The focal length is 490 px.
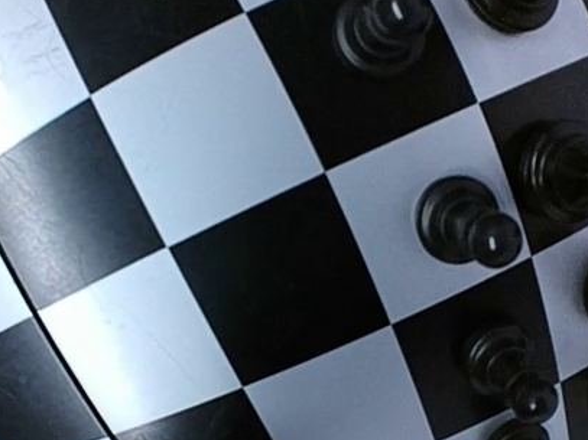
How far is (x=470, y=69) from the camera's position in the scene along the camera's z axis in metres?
0.084

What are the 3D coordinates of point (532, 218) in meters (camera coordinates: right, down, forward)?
(0.047, -0.001, 0.089)

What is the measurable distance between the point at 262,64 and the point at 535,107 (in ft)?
0.170

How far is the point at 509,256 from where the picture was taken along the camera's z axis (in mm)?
66

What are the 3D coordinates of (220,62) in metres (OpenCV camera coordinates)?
(-0.012, -0.028, 0.082)

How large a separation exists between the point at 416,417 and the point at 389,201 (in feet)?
0.150

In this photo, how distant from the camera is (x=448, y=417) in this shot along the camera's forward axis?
0.314ft

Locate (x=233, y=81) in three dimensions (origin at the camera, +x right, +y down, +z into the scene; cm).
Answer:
(-1.0, -2.4, 8.3)

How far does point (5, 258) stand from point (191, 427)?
0.171 ft

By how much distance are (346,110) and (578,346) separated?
0.236 ft

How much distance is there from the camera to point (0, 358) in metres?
0.090

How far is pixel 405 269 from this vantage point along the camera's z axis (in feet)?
0.294

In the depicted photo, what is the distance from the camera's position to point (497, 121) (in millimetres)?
86

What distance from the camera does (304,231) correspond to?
0.088 metres

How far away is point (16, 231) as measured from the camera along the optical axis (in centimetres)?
8.6

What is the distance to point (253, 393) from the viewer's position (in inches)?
3.65

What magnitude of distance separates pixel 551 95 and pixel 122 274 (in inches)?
3.52
